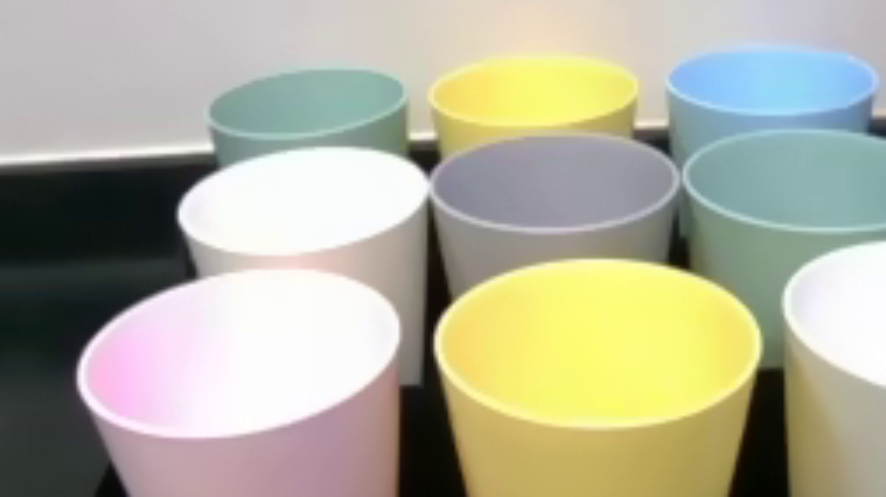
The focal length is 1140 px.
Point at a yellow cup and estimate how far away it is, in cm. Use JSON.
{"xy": [593, 348], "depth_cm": 30.3}
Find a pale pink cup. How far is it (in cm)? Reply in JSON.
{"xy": [236, 372], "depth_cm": 30.3}
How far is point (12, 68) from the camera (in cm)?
48.5
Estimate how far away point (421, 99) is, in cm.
47.3
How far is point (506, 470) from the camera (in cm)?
25.7
